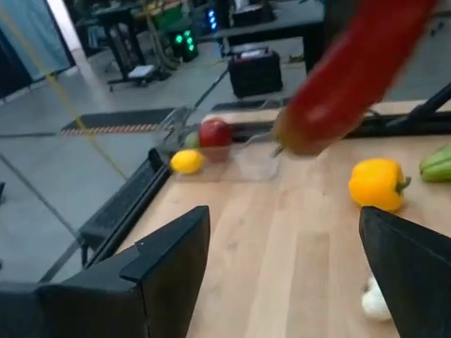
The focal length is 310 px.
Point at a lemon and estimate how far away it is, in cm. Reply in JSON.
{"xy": [186, 161], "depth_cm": 62.4}
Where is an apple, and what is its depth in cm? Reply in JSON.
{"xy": [214, 131], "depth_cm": 64.2}
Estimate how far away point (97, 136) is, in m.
3.116
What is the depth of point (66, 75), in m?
5.274
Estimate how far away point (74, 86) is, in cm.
483.9
